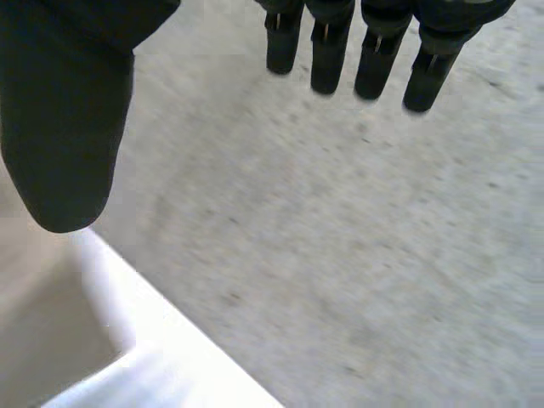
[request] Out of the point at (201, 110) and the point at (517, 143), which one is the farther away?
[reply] Looks like the point at (201, 110).
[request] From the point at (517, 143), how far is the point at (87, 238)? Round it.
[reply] 66cm or so.
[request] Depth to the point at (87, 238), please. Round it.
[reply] Close to 55cm.
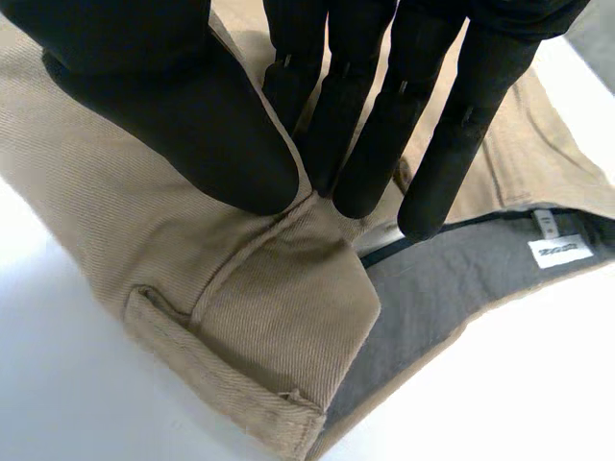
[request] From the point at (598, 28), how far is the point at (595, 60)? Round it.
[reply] 4cm or so.
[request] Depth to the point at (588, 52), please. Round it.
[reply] Close to 58cm.
